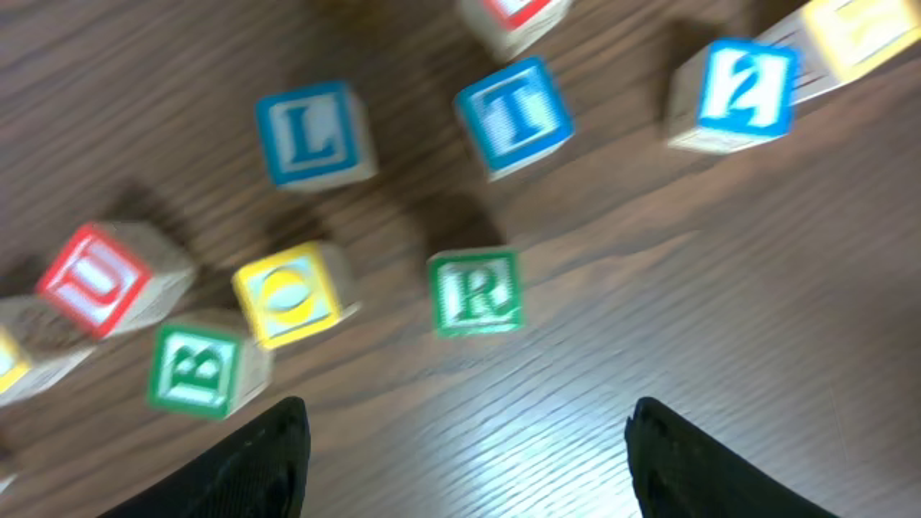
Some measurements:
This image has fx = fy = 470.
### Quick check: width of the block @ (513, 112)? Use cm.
Approximately 3.3 cm.

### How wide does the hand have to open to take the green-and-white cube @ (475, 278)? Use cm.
Approximately 2.9 cm.

